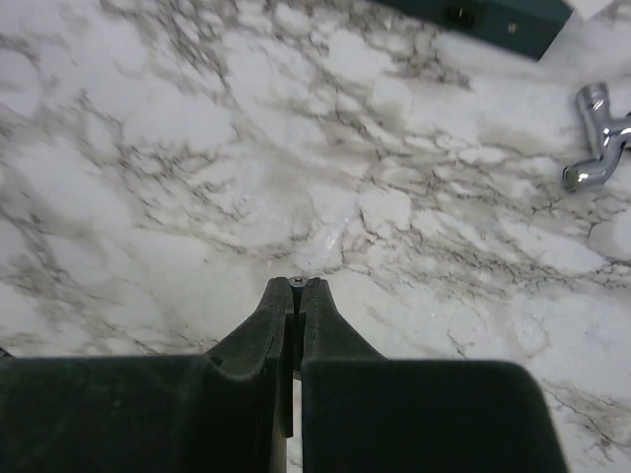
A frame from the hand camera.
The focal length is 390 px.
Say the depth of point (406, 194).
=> About 30.0 centimetres.
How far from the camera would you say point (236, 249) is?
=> Point (236, 249) sits about 30.7 centimetres away.
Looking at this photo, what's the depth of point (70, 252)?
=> Roughly 32.3 centimetres from the viewpoint.
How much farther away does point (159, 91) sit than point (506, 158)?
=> Point (159, 91) is 4.5 centimetres farther back.
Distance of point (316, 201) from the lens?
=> I'd say 30.7 centimetres.
